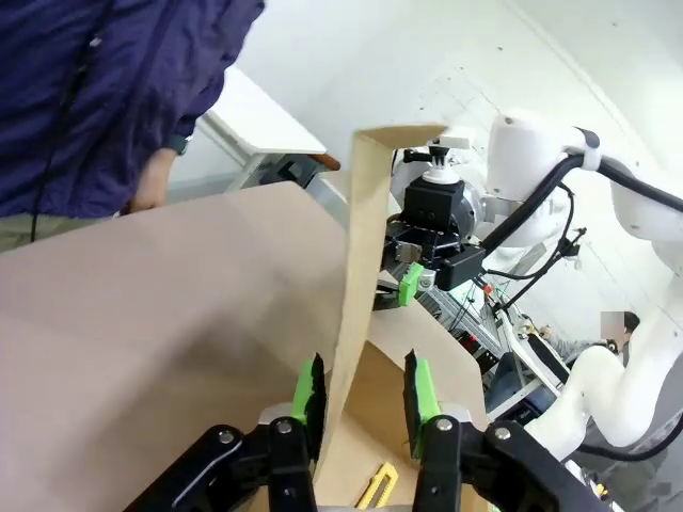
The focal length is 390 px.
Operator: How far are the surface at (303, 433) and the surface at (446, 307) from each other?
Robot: 170.9 cm
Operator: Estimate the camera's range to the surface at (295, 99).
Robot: 271.6 cm
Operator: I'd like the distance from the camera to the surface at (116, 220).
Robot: 35.8 cm
